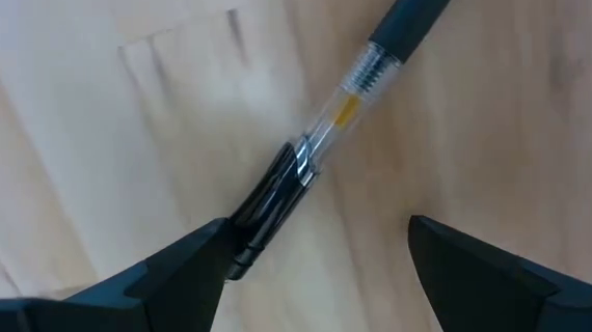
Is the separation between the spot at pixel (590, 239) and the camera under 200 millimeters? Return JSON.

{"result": true}

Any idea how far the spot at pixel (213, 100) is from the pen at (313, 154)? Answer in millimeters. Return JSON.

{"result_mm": 31}

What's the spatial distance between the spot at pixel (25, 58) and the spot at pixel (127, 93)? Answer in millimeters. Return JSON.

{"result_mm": 29}

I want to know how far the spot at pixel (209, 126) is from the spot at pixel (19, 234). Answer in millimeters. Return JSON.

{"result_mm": 78}

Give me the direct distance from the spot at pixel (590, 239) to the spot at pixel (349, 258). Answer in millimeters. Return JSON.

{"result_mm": 71}

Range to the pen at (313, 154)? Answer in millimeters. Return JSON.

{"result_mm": 93}

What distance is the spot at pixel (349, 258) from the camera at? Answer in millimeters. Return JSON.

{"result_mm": 106}

